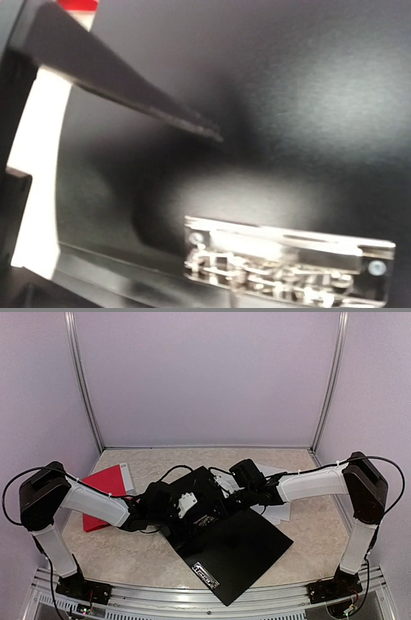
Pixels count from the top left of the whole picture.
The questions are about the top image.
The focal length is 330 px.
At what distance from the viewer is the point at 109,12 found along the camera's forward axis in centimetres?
24.9

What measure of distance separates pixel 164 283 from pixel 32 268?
126mm

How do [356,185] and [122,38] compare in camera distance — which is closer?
[356,185]

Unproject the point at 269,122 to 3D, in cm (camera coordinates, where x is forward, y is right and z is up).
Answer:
(16.6, 3.4, 1.8)

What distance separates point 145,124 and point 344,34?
0.423 ft

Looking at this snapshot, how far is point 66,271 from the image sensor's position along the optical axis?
0.216 metres

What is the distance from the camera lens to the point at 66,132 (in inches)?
9.65

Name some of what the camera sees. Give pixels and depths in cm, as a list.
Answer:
- clip [290,256]: 15.0 cm

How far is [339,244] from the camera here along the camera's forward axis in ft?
0.462

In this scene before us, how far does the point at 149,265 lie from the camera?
186mm

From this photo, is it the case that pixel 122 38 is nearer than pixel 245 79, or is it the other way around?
pixel 245 79

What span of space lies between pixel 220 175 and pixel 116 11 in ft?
0.540

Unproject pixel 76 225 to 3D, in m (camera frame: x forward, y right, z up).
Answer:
(0.220, -0.090, -0.048)

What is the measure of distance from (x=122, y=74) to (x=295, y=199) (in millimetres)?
99

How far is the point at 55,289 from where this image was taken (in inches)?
5.71

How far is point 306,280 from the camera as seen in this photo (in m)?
0.144

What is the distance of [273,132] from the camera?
165mm
